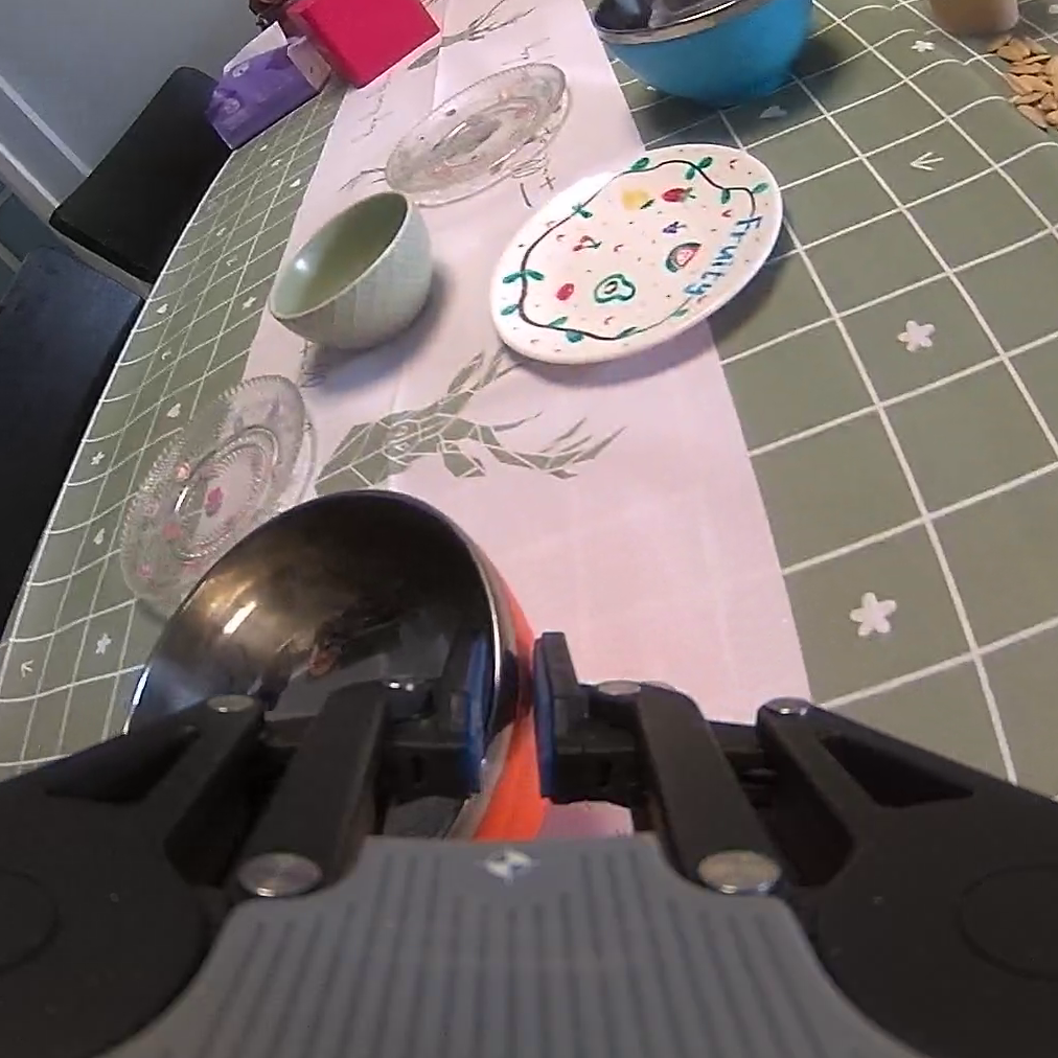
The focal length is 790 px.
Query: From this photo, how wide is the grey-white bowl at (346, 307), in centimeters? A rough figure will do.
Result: That'd be about 9 centimeters.
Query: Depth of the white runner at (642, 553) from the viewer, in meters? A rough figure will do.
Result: Estimated at 0.26 meters.
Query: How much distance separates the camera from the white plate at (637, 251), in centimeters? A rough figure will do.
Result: Its depth is about 35 centimeters.
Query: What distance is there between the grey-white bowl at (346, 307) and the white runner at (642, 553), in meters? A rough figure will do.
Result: Roughly 0.20 meters.
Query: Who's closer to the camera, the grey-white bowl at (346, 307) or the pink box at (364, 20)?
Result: The grey-white bowl is closest.
